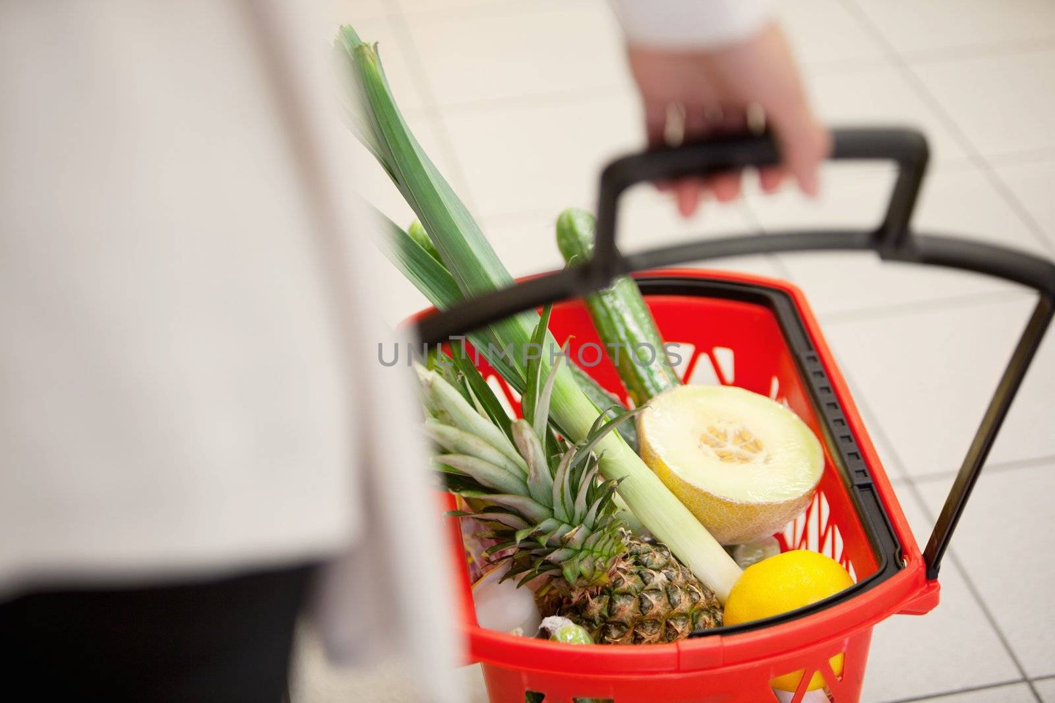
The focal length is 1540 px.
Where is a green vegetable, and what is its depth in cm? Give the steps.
Position in the image: (514, 330)
Opposite edges: (337, 43), (721, 595)
Span in the image = √((721 − 337)² + (595 − 43)²) = 672 px
Physical span ≈ 43.9 cm
Depth = focal length × physical span ÷ span in the image = 1540 × 43.9 ÷ 672 = 100.6 cm
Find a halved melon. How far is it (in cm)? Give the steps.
Position in the image: (732, 458)
Opposite edges: (646, 409), (808, 502)
Span in the image = √((808 − 646)² + (502 − 409)²) = 187 px
Physical span ≈ 13.0 cm
Depth = focal length × physical span ÷ span in the image = 1540 × 13.0 ÷ 187 = 107.1 cm
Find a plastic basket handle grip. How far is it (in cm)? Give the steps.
Position in the image: (764, 154)
Opposite edges: (599, 192), (926, 163)
Span in the image = √((926 − 599)² + (192 − 163)²) = 328 px
Physical span ≈ 15.1 cm
Depth = focal length × physical span ÷ span in the image = 1540 × 15.1 ÷ 328 = 70.9 cm
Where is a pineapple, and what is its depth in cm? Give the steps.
Position in the image: (558, 518)
Opposite edges: (417, 368), (676, 638)
Span in the image = √((676 − 417)² + (638 − 368)²) = 374 px
Physical span ≈ 24.0 cm
Depth = focal length × physical span ÷ span in the image = 1540 × 24.0 ÷ 374 = 98.8 cm
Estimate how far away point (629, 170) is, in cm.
70.7
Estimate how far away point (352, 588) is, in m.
0.71
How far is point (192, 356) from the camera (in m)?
0.65
